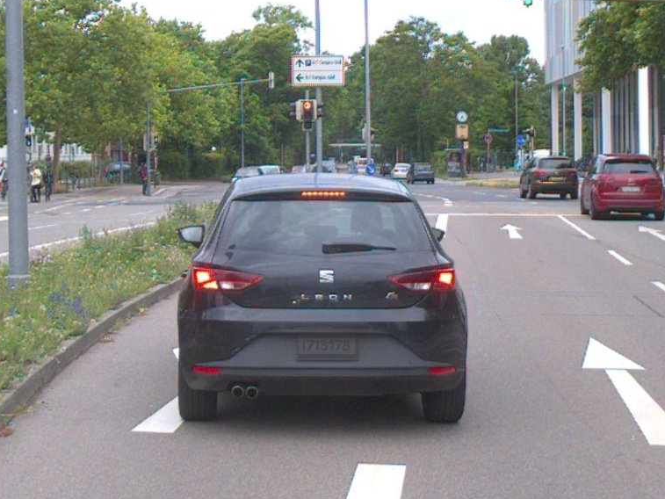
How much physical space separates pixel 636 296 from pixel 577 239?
10763 millimetres

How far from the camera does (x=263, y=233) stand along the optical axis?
7684 mm

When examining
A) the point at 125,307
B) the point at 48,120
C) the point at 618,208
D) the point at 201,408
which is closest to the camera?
the point at 201,408

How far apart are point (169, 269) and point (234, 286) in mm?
10461

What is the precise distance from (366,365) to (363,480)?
2.36 ft

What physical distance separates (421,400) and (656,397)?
8.76 feet

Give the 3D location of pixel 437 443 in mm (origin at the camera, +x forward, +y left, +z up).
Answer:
(8041, -587, -1031)

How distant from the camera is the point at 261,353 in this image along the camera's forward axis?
7.56 metres

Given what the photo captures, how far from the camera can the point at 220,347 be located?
768 cm

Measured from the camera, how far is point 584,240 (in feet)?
89.8

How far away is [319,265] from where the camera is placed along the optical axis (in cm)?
758

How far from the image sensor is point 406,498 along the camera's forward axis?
6708 mm

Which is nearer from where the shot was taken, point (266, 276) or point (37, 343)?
point (266, 276)

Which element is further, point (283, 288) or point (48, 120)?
point (48, 120)

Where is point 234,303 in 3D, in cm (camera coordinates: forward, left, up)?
(753, 51, -27)

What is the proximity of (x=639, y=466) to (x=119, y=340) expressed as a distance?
5965 mm

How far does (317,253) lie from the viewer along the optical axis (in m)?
7.59

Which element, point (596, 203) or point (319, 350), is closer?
point (319, 350)

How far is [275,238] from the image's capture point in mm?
7619

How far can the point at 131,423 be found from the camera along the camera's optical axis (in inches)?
334

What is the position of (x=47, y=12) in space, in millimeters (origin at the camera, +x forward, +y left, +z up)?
(75279, 15270, 12089)

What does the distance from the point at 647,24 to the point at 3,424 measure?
40.1 meters

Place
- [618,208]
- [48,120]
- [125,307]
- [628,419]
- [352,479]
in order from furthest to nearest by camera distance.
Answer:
[48,120], [618,208], [125,307], [628,419], [352,479]
